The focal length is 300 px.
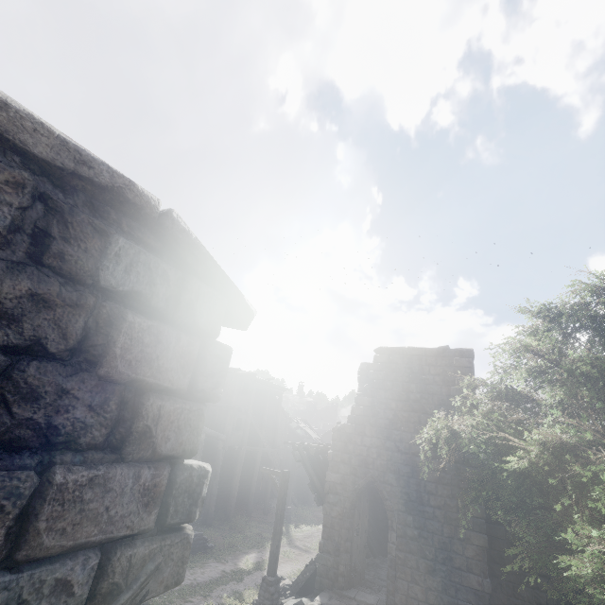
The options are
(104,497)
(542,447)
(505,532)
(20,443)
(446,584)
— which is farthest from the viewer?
(505,532)

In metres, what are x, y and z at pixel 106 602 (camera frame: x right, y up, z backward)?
(-1.06, -1.63, -1.64)

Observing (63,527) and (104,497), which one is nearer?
(63,527)

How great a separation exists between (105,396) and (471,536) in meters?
13.8

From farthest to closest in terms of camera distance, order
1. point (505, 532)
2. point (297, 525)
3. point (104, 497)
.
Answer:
point (297, 525), point (505, 532), point (104, 497)

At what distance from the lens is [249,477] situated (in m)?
27.7

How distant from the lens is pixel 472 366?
12.9 m

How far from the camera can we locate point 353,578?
1195 centimetres

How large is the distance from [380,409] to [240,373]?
14322 millimetres

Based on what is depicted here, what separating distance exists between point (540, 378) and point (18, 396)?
914 cm

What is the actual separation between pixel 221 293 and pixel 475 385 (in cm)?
1086

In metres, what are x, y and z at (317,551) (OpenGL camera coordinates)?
(0.93, -15.89, -19.30)

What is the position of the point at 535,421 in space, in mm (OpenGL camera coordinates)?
(5603, -2853, -7273)

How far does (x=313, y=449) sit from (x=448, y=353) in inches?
301

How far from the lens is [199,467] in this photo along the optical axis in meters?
2.23

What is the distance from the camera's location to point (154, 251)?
207 cm

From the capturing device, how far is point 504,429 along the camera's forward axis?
718 centimetres

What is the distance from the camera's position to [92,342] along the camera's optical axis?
1701 mm

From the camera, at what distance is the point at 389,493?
12227 millimetres

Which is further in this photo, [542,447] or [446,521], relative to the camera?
[446,521]

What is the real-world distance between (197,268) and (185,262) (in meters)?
0.11

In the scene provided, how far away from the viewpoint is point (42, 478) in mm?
1467

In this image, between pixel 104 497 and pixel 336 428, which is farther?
pixel 336 428
